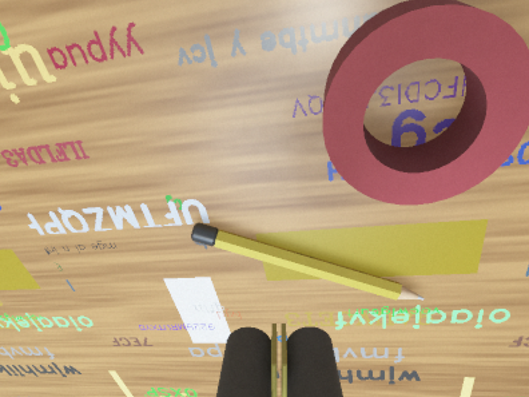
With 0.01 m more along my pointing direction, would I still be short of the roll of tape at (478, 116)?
yep
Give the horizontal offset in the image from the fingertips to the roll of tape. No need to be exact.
Compared with the fingertips, the roll of tape sits off to the side by 0.06 m to the right.
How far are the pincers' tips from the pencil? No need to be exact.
Right now, the pencil is 0.06 m from the gripper tips.
